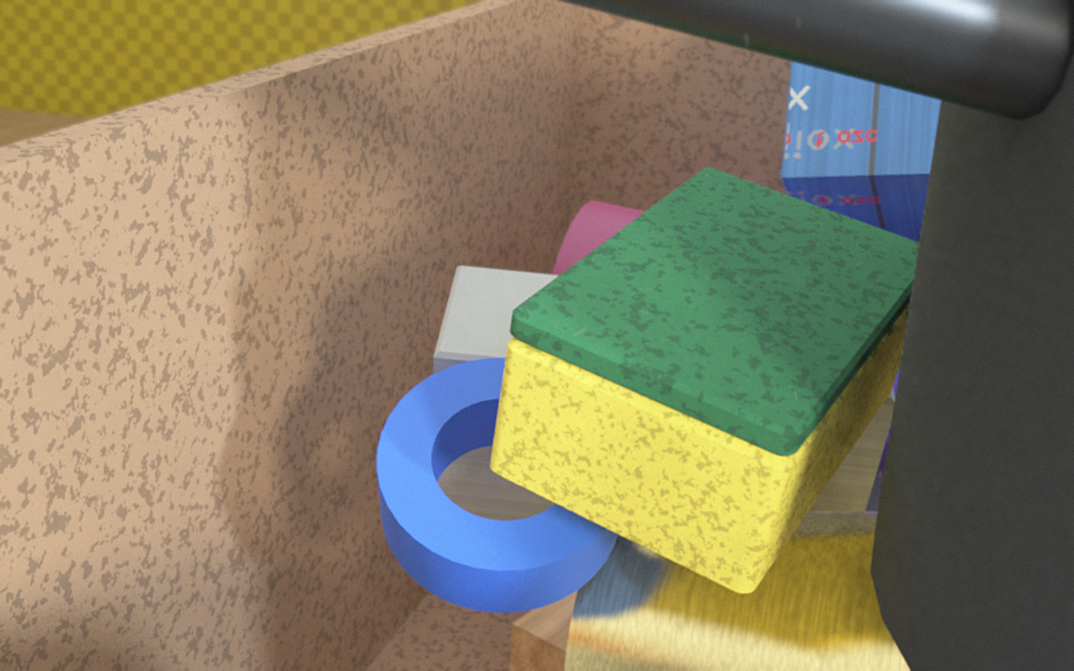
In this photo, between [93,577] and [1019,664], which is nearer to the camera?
[1019,664]

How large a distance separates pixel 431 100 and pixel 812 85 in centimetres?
12.8

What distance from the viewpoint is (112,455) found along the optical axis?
0.286m

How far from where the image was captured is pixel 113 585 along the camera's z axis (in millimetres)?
296

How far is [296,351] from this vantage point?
360 mm

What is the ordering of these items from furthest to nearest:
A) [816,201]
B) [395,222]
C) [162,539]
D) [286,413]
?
[816,201] → [395,222] → [286,413] → [162,539]

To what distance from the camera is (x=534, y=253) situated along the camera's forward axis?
54.9 cm

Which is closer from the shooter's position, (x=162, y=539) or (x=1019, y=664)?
(x=1019, y=664)

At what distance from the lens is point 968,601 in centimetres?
19.5

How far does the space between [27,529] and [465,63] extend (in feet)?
0.769

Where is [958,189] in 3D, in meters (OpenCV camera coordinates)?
(0.065, -0.023, 0.198)

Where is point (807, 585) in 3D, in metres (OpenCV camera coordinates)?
(0.056, 0.052, 0.267)

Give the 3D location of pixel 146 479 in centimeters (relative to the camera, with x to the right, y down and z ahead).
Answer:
(-9.2, 3.4, 30.1)

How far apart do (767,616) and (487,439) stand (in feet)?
0.255

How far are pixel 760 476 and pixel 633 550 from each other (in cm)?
7.2

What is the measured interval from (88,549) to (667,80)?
34.6cm

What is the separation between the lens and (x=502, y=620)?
0.483 m

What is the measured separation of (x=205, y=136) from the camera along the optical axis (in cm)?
29.9

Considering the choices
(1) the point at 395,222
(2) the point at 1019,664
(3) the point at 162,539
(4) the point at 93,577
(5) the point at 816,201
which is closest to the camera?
(2) the point at 1019,664

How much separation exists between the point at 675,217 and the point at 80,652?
0.164m

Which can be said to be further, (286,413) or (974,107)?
(286,413)

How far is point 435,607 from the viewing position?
19.24 inches

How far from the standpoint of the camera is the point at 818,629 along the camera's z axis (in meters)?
0.261
